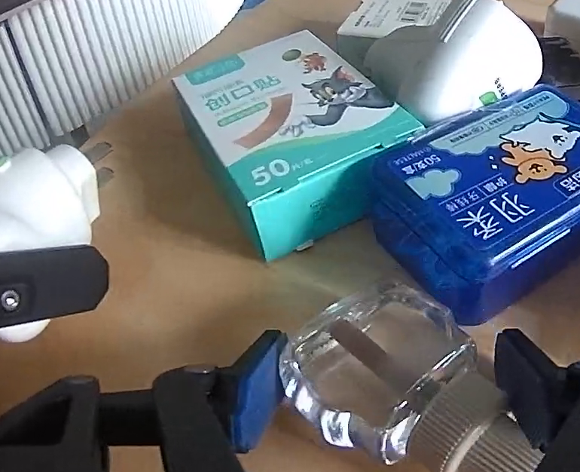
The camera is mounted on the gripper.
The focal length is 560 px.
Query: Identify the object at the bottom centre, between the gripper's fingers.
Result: It is a clear, faceted bottle with a ridged, pale cap.
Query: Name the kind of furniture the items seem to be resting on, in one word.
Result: Table
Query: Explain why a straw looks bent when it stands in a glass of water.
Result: Light changes direction as it passes between water and air, which is called refraction.
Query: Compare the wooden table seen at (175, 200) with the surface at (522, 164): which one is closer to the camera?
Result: surface at (522, 164)
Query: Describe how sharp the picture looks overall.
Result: The picture is a little soft and grainy, though the larger printing is still readable.
